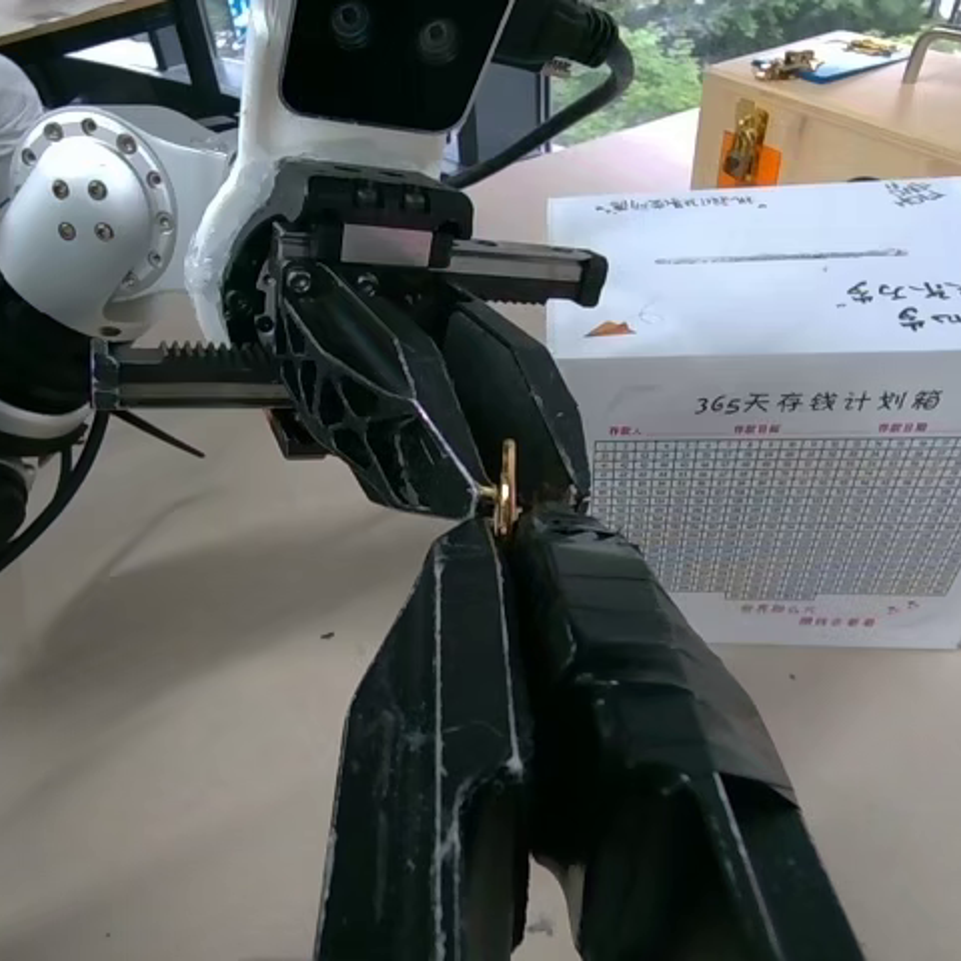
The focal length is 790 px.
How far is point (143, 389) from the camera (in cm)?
15.3
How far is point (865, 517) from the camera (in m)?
0.272
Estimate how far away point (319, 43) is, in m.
0.148
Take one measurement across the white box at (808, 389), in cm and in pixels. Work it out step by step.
Actual size ≈ 18.1 cm
Opposite edges: (808, 187), (808, 645)
Apparent size = 645 - 187 = 458 px
